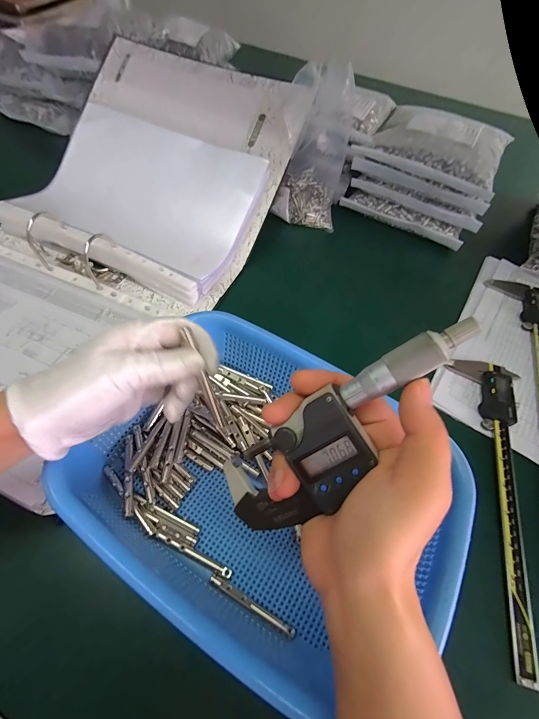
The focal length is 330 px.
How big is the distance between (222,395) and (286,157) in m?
0.362

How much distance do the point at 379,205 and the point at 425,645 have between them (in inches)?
21.04

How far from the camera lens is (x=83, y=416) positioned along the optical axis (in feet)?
0.627

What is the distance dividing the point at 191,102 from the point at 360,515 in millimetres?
601

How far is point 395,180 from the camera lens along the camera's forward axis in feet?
1.565

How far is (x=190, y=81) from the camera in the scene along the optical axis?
0.503 m

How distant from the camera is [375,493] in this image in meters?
0.148

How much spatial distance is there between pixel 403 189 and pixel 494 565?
18.63 inches

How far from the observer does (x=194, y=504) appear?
0.292 metres

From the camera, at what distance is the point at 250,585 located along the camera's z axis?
10.28 inches

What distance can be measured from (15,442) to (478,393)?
0.424 meters

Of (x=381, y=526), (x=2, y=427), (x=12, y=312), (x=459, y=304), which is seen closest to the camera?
(x=381, y=526)

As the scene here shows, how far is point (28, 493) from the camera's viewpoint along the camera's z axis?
0.278 meters

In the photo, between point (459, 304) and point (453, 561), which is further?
point (459, 304)

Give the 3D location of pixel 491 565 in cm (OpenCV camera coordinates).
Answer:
(19.9, 18.4, 29.4)

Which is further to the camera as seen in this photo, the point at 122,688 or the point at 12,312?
the point at 12,312

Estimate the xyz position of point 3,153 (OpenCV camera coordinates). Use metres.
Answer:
(-0.504, -0.389, 0.620)

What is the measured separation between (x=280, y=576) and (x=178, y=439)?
0.474 ft

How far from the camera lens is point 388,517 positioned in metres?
0.139

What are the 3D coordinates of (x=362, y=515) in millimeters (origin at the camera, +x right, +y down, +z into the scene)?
(42, 70, 147)

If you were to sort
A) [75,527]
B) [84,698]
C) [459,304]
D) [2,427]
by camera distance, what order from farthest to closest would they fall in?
[459,304]
[84,698]
[75,527]
[2,427]

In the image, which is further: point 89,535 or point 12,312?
point 12,312

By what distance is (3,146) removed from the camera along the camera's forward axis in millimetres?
618
